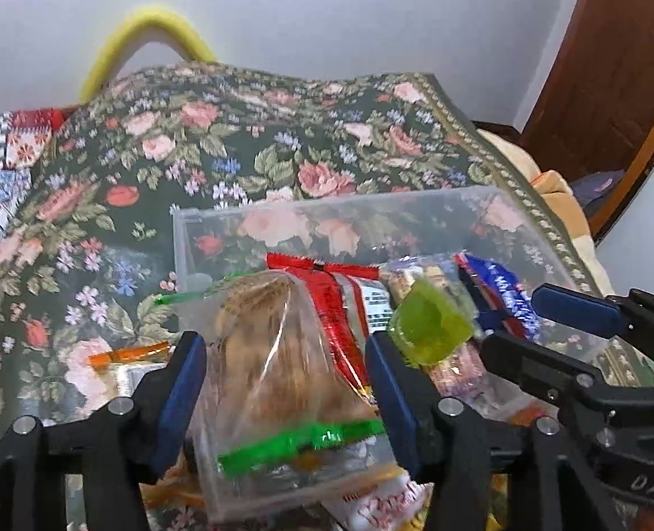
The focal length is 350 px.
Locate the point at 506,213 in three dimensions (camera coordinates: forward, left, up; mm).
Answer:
(260, -150, 41)

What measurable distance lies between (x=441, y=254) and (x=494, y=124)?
2.093m

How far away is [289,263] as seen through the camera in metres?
0.202

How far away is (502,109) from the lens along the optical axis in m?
1.842

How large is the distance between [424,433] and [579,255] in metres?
0.388

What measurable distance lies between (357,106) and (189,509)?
0.506 metres

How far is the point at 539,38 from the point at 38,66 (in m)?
2.471

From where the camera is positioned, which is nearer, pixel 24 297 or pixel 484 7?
pixel 24 297

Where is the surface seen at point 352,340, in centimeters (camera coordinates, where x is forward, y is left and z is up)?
(18.1, -1.4, -4.0)

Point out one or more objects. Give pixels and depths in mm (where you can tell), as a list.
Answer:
- floral cloth [229,137]: 308 mm
- clear plastic box [196,217]
- green seal [298,444]: 121 mm

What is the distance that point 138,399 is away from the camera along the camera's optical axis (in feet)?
0.244

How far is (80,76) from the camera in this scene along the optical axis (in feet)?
2.875

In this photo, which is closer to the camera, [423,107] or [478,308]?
[478,308]

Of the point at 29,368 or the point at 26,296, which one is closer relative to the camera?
the point at 29,368

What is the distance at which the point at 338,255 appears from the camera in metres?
0.259

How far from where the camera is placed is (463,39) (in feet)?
4.432

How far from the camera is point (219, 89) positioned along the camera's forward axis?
427 millimetres

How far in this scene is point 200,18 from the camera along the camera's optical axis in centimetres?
92.6
